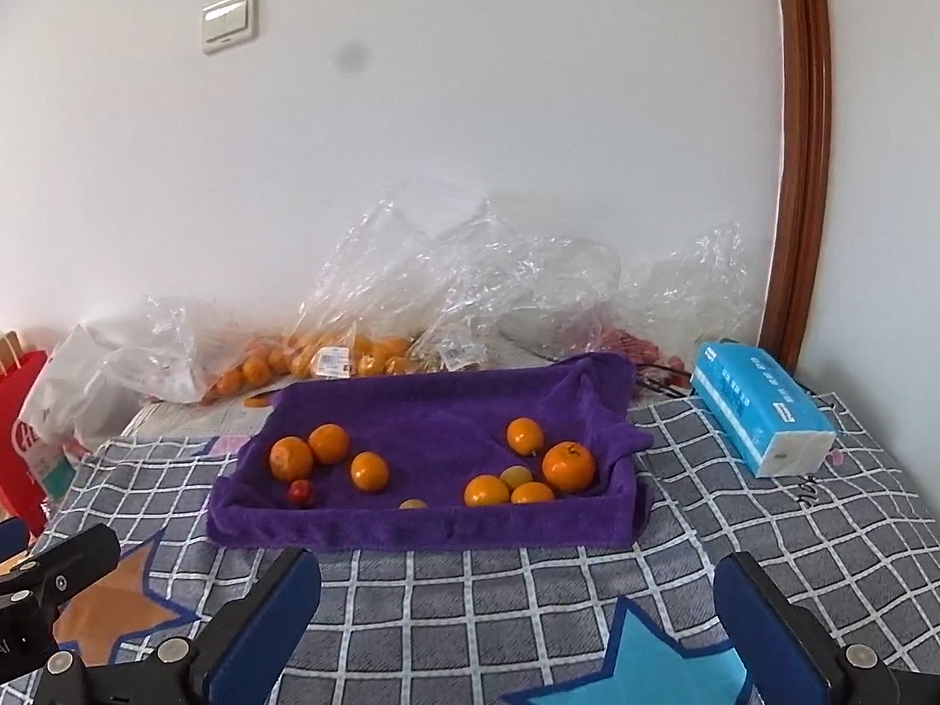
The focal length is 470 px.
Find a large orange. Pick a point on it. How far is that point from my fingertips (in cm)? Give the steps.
Where the fingertips would meet: pixel (522, 548), depth ≈ 12.9 cm
Large orange: pixel (570, 469), depth ≈ 36.7 cm
Forward = object depth - fingertip depth = 36.7 - 12.9 = 23.8 cm
Right of the fingertips ≈ 4.0 cm
Down from the fingertips ≈ 0.3 cm
Distance = √(forward² + right² + down²) = √(23.8² + 4.0² + 0.3²) = 24.1 cm
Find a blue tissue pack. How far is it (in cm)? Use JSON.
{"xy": [768, 417], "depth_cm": 36.8}
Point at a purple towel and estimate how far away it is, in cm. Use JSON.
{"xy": [439, 427], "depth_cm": 46.1}
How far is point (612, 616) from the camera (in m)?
0.284
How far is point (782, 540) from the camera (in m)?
0.322
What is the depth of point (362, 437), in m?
0.450
